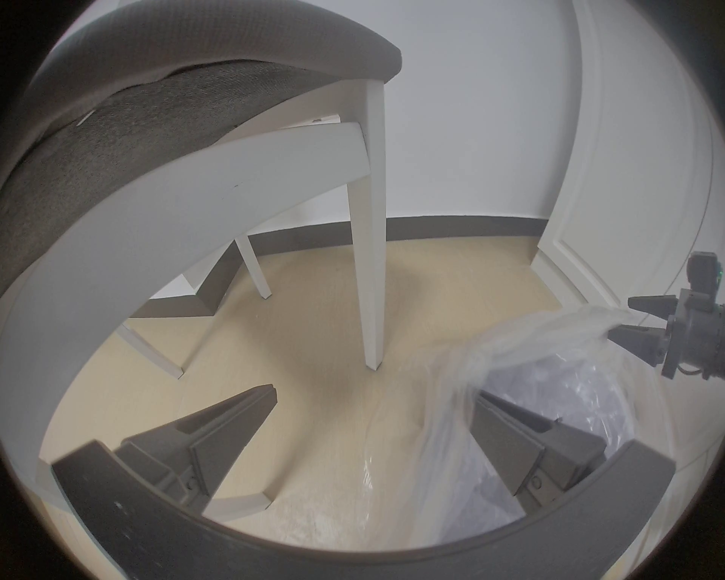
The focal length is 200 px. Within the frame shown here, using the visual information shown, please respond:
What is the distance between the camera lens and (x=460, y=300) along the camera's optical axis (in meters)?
0.49

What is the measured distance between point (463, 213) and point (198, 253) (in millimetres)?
780

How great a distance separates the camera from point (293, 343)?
0.43 metres

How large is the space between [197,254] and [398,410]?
36.7cm

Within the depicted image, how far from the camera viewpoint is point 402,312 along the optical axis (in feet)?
1.56

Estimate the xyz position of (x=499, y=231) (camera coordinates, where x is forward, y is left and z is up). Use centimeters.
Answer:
(69.6, -57.4, 24.7)

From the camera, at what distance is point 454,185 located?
22.58 inches

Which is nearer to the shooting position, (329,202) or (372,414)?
(372,414)

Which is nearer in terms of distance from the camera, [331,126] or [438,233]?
[331,126]

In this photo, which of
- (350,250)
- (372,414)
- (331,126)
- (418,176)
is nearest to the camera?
(331,126)

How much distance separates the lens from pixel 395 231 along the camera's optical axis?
0.68 meters

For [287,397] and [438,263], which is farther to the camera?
[438,263]

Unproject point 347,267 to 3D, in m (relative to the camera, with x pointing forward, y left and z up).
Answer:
(0.615, 0.049, 0.074)

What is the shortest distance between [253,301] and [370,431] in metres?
0.46

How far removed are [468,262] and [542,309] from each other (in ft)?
0.91

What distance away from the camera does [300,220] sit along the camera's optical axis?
0.63 metres

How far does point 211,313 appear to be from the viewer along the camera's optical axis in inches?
19.19

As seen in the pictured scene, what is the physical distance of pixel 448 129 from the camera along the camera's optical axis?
44.3 centimetres

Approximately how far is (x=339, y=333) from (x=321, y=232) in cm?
38.2

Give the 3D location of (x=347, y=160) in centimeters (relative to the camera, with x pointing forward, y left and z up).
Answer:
(11.1, 0.9, 8.4)

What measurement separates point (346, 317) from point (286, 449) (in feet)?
1.02

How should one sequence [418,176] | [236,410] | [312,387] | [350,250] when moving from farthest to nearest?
[350,250] > [418,176] > [312,387] > [236,410]

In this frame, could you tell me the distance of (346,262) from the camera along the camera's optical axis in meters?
0.63
